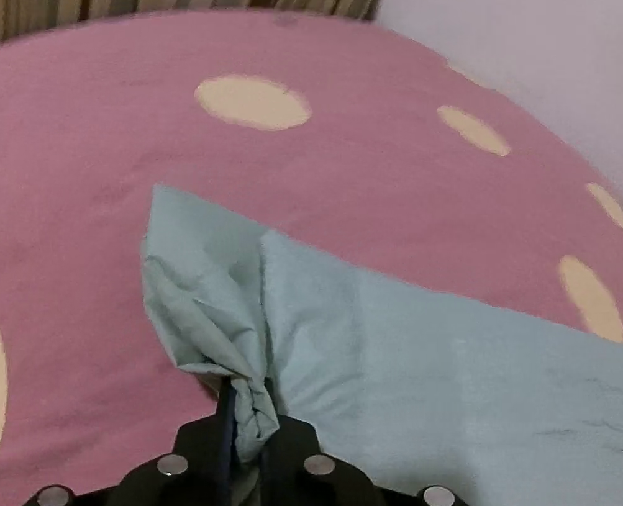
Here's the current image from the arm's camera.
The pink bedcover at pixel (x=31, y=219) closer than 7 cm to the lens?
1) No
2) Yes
1
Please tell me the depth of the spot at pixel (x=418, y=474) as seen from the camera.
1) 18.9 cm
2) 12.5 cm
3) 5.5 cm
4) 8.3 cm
2
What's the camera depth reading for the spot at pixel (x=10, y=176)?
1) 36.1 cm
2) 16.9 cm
2
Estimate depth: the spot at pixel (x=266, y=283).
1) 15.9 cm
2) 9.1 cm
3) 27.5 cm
1
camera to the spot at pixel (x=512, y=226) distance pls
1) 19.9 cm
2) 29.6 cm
2
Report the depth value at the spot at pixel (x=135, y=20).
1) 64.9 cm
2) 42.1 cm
2
